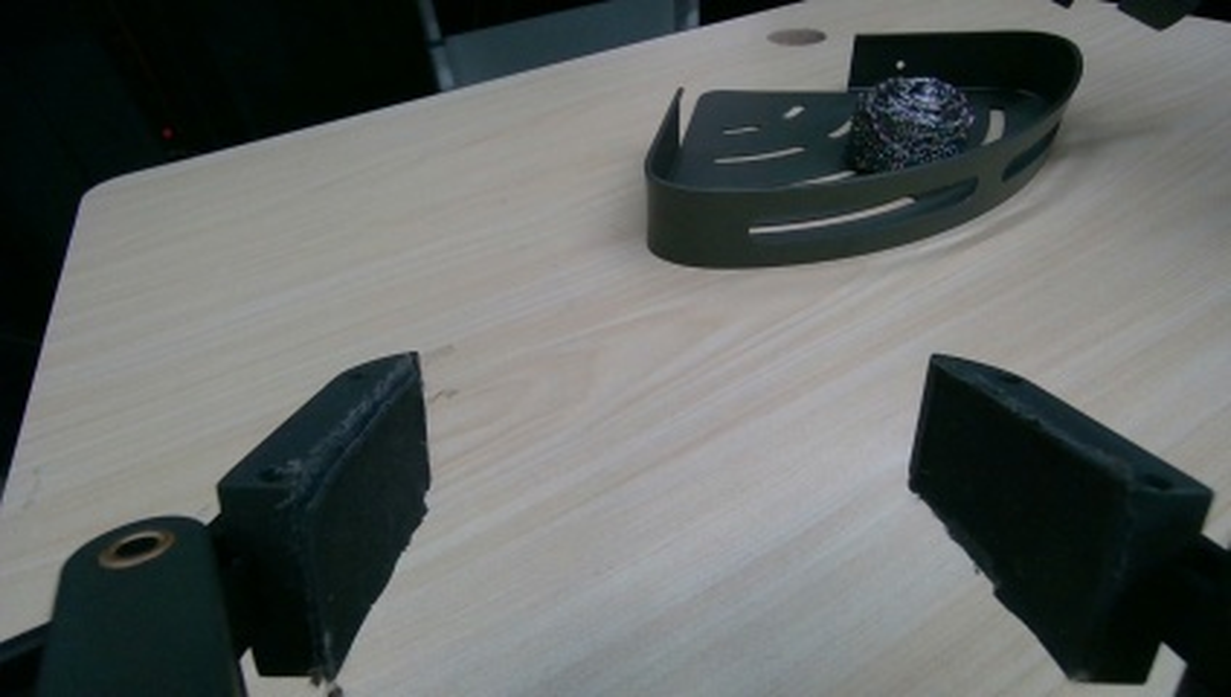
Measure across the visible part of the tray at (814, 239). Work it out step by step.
True span ≈ 21.3 cm
Opposite edges: (646, 180), (1064, 111)
Span in the image = √((1064 − 646)² + (180 − 111)²) = 424 px
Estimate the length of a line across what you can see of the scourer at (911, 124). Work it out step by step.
True span ≈ 6.2 cm
Opposite edges: (852, 124), (976, 124)
Span in the image = 976 − 852 = 124 px
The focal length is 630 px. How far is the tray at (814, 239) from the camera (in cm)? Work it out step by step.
Distance = focal length × true span ÷ span in the image = 630 × 21.3 ÷ 424 = 31.6 cm
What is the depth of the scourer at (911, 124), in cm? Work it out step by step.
Distance = focal length × true span ÷ span in the image = 630 × 6.2 ÷ 124 = 31.5 cm
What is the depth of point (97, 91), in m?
1.052
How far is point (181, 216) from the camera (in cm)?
38.6
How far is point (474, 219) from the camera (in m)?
0.352
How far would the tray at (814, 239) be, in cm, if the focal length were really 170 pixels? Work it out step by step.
Distance = focal length × true span ÷ span in the image = 170 × 21.3 ÷ 424 = 8.5 cm
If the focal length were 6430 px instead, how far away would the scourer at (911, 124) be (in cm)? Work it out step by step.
Distance = focal length × true span ÷ span in the image = 6430 × 6.2 ÷ 124 = 321.5 cm
